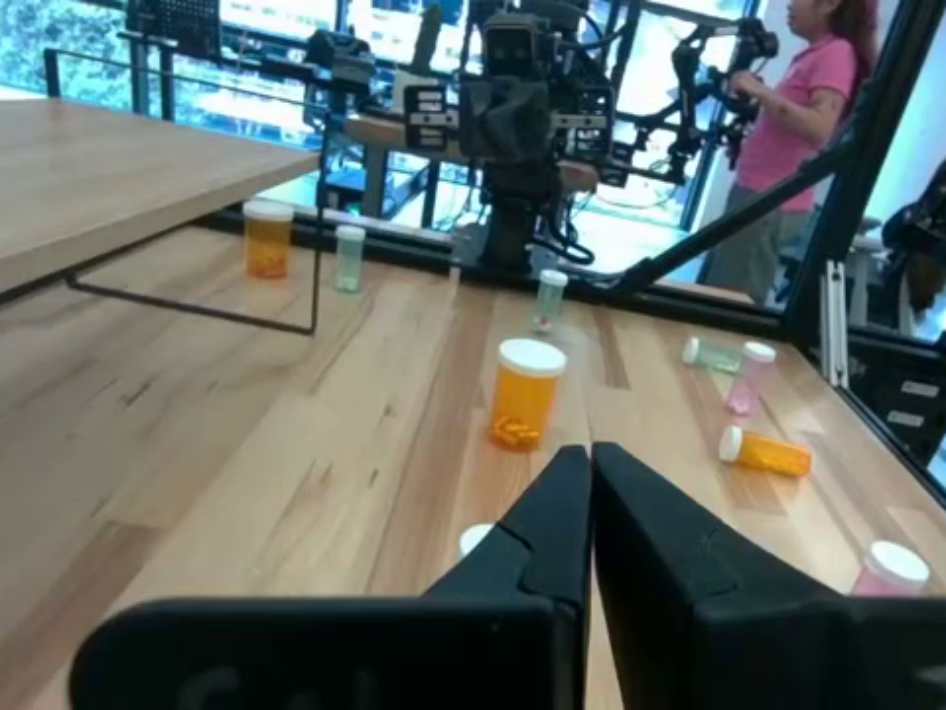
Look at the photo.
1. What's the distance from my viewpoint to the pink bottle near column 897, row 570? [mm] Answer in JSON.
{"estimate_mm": 295}
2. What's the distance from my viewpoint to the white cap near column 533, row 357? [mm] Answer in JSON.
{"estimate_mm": 418}
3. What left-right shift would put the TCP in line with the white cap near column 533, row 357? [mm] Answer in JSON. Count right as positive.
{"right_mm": -9}
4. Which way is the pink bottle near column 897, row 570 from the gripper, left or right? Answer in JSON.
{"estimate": "right"}
